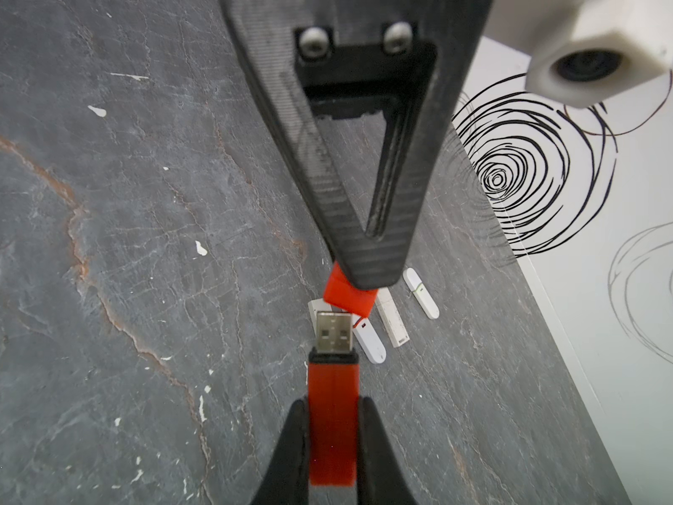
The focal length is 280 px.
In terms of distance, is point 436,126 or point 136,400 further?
point 136,400

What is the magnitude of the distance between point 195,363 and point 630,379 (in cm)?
61.8

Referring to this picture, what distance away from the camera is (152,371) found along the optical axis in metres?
0.163

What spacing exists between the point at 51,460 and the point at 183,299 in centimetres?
8.9

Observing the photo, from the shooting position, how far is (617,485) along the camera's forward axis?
41.2 centimetres

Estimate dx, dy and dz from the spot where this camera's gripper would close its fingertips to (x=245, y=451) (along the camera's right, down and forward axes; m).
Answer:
(-0.055, 0.065, 0.079)

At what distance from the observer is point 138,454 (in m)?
0.147

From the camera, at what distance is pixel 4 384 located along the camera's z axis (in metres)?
0.130

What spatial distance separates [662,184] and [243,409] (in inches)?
23.76

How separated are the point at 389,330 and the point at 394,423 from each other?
0.073 m

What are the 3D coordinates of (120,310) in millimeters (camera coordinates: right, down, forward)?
(-128, 32, 165)

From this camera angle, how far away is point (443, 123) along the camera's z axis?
0.079m

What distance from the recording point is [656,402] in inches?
16.80

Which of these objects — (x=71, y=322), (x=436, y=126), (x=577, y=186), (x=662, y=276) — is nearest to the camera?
(x=436, y=126)

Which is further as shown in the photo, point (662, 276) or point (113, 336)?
point (662, 276)

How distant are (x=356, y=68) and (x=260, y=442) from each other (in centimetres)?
19.9

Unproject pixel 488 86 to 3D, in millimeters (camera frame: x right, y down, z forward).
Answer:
(303, -307, 564)

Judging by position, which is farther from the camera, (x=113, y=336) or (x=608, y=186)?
(x=608, y=186)

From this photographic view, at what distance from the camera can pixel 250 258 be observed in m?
0.224

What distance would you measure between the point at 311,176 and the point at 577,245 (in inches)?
22.83

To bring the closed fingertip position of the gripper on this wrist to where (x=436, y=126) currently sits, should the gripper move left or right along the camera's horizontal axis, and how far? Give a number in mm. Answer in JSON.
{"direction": "right", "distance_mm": 29}

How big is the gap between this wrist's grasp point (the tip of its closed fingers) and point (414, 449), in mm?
195

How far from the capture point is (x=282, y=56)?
0.067 meters

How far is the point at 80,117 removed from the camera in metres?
0.191

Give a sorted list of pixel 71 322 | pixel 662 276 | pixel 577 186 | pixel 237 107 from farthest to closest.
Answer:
pixel 577 186 → pixel 662 276 → pixel 237 107 → pixel 71 322

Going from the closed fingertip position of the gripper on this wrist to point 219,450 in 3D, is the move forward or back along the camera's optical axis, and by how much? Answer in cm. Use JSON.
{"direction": "forward", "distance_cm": 7.2}

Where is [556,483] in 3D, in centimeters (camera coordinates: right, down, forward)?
(25.9, 25.3, 33.7)
